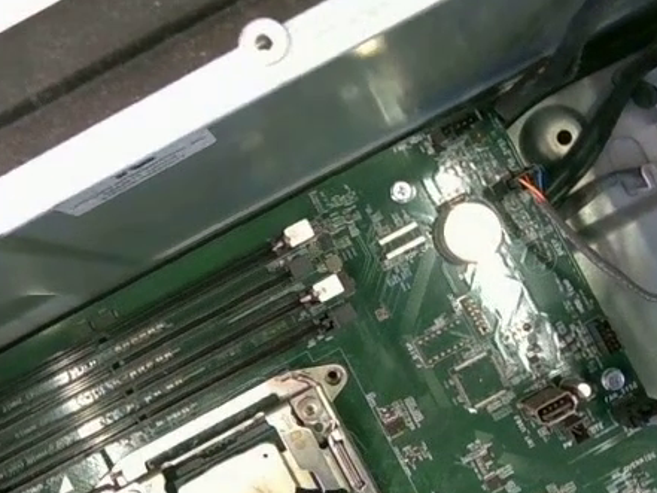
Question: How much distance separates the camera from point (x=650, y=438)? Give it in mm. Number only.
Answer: 214

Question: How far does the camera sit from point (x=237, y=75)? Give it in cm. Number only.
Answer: 6.2

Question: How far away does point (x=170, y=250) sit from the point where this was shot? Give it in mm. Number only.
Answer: 203

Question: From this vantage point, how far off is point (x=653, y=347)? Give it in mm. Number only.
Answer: 231

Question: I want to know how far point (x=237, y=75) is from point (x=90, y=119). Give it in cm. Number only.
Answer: 1.6

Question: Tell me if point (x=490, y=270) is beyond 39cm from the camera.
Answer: Nope.

